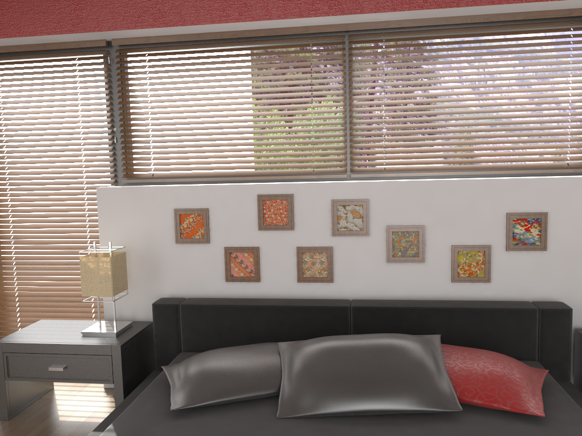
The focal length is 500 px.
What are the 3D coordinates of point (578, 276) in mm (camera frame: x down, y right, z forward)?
(304, 1488, 2606)

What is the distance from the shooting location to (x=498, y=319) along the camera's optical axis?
250 centimetres

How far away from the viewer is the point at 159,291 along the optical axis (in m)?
2.93

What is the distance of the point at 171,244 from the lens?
289 cm

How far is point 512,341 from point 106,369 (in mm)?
2034

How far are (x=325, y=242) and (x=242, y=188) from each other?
0.55m

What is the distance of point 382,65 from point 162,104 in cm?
137

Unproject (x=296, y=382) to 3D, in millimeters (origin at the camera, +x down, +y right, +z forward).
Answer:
(668, 24, 2048)

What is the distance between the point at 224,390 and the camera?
2.07 meters

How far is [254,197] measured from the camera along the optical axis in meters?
2.80

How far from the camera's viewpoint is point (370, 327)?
2.59 meters

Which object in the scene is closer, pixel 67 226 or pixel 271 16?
pixel 271 16

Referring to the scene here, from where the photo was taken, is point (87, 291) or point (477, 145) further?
point (477, 145)

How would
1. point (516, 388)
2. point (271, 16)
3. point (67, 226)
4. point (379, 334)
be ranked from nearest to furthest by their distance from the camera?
point (516, 388) → point (379, 334) → point (271, 16) → point (67, 226)

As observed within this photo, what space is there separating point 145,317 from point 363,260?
4.32 ft

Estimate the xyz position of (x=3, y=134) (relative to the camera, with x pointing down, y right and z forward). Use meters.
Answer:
(-0.55, -1.87, 3.28)

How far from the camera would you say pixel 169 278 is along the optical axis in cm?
291

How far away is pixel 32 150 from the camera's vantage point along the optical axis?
3260 mm

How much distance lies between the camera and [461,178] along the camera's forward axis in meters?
2.81

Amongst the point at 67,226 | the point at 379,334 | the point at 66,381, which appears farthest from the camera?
the point at 67,226

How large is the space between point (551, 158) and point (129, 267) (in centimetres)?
248

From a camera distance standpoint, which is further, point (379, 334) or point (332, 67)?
point (332, 67)

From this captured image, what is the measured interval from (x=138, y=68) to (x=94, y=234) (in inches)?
43.5
